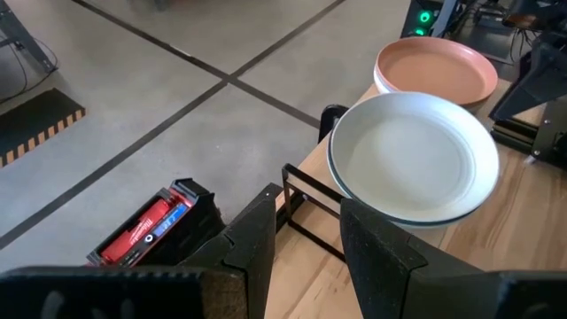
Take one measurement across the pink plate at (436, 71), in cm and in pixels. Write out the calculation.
True size ~ 18.7 cm
Edge pixels: (376, 59), (497, 80)
Size in the image = sqrt((497 - 376)**2 + (80 - 59)**2) = 123 px
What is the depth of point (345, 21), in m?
2.786
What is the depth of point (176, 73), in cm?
232.1
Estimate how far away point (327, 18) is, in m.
2.844
